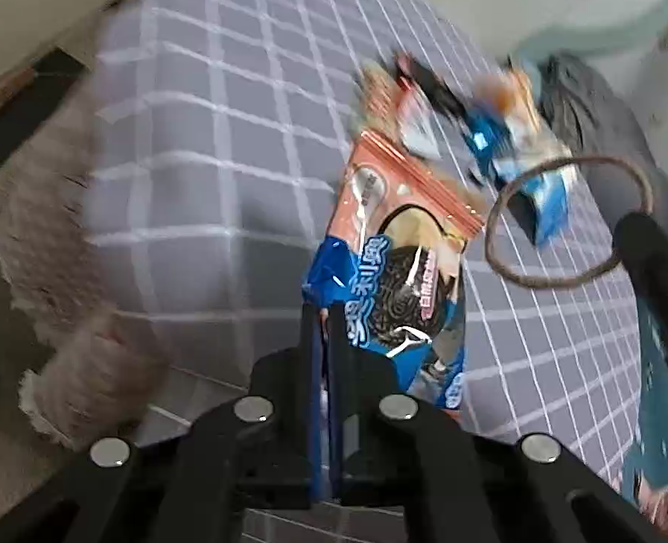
[request] The spot at [153, 211] — depth, in m?
[reply] 0.169
[request] Identify whichever of the spot at [302, 392] and the spot at [100, 120] lies farther from the camera.
[reply] spot at [100, 120]
[request] Could you estimate how far the spot at [291, 277] is from the camera, in m?
[reply] 0.188
[request] Which has the larger depth value, the spot at [122, 18] or the spot at [10, 19]?
[reply] spot at [10, 19]
[request] What's the camera's distance to the spot at [226, 336], in m?
[reply] 0.166
[request] Compute the norm of the vector from the spot at [226, 336] to the spot at [122, 18]. Give it in m.
[reply] 0.178
[request] How much is the distance from the spot at [10, 19] to the spot at [100, 120], in m?
[reply] 0.784
